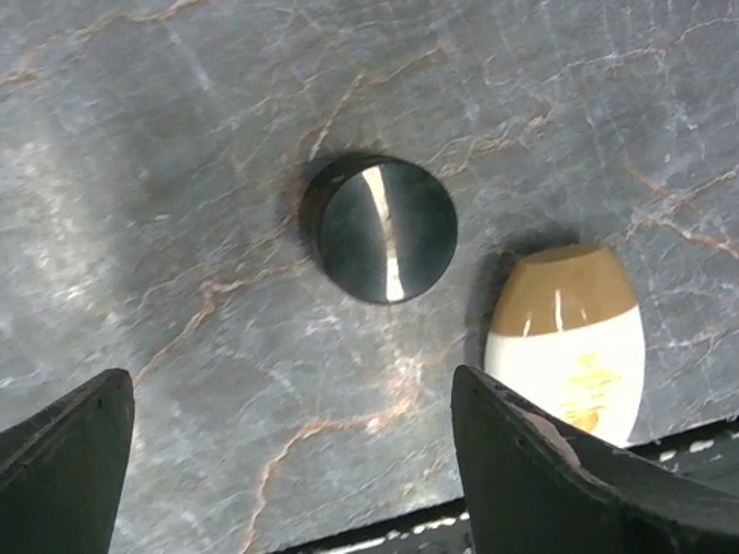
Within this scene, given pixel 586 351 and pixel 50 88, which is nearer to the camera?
pixel 50 88

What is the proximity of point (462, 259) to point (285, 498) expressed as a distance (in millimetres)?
114

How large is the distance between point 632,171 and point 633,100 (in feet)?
0.084

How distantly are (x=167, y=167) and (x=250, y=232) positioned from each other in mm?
35

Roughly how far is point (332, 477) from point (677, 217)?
16.7 cm

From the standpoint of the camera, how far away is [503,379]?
0.790 feet

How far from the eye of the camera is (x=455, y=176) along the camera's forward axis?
9.35 inches

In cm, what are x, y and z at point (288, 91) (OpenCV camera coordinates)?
(-2.7, -6.1, 21.5)

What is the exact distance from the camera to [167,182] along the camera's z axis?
21.1cm

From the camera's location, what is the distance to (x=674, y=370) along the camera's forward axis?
283 millimetres

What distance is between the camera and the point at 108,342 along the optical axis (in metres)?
0.217

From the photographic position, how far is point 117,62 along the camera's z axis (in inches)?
7.82

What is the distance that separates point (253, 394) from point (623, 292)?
0.137 m

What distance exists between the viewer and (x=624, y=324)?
0.243 meters

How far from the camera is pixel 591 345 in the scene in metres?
0.239

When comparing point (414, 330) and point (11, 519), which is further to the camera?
point (414, 330)

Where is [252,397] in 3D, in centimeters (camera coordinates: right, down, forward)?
(-4.4, 4.4, 23.6)

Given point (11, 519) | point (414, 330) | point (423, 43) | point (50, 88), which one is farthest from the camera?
point (414, 330)

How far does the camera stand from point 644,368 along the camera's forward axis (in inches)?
10.98

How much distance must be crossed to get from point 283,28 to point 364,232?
72mm

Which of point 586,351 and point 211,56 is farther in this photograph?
point 586,351

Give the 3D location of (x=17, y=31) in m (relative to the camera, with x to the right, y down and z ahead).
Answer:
(-0.106, -0.075, 0.189)

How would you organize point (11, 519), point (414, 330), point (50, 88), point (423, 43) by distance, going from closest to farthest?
point (11, 519)
point (50, 88)
point (423, 43)
point (414, 330)
